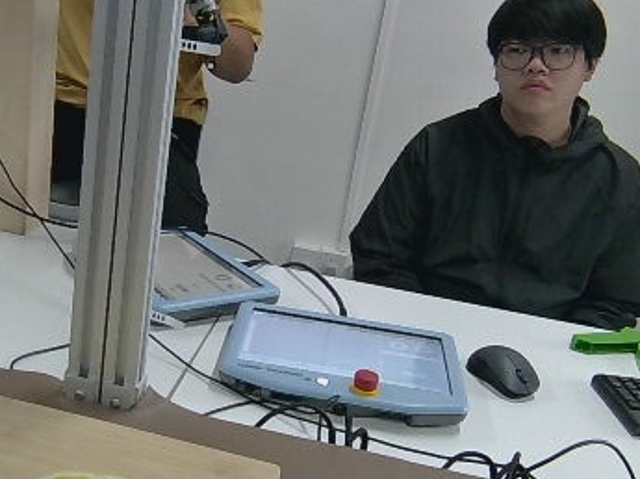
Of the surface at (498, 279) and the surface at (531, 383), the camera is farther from the surface at (498, 279).
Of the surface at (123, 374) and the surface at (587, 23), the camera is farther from the surface at (587, 23).
